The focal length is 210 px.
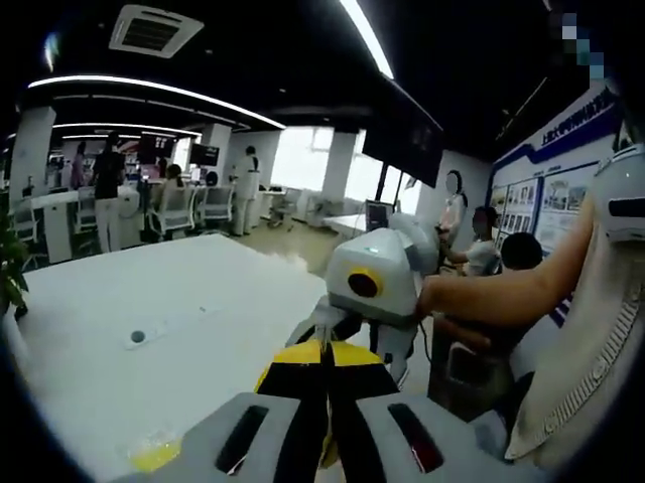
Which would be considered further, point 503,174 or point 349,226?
point 503,174

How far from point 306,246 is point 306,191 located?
6.106 ft

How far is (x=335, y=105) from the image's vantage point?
11.943 ft

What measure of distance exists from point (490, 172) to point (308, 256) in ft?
13.446

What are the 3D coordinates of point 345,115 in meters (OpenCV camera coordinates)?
(0.382, -2.590, 3.842)

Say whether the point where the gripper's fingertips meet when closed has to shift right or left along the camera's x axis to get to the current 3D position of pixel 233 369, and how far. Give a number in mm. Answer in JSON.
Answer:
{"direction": "left", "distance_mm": 187}

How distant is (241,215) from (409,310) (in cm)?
373.4

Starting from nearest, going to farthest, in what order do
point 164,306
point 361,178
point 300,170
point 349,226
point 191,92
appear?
point 164,306, point 349,226, point 191,92, point 361,178, point 300,170

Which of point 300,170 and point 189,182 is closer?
point 189,182

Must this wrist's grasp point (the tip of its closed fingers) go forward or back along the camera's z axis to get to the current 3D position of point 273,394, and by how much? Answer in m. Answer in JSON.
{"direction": "back", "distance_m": 0.067}

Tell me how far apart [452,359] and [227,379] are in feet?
3.072

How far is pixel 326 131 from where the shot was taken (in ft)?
16.374

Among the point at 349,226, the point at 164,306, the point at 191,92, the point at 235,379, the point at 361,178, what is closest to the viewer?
the point at 235,379

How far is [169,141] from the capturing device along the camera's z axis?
7.643 ft

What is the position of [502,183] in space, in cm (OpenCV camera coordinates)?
(303.0, -99.2, 265.5)

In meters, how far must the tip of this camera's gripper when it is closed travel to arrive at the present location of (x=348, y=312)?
0.058

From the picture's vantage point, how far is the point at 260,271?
82.1cm

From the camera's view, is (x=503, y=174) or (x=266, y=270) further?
(x=503, y=174)

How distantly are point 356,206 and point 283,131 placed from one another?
3.041 metres

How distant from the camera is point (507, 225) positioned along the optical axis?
88.01 inches

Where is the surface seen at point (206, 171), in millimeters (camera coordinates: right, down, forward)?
(-2088, -1207, 3146)

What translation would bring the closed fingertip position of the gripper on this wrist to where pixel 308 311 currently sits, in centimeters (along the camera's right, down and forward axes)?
(-5.1, 16.4, 50.2)

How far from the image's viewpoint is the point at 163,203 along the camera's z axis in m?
1.913

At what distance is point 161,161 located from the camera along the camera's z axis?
2.462 metres

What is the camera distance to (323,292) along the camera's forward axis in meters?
0.761

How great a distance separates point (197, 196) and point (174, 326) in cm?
279.7

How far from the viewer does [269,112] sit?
4275mm
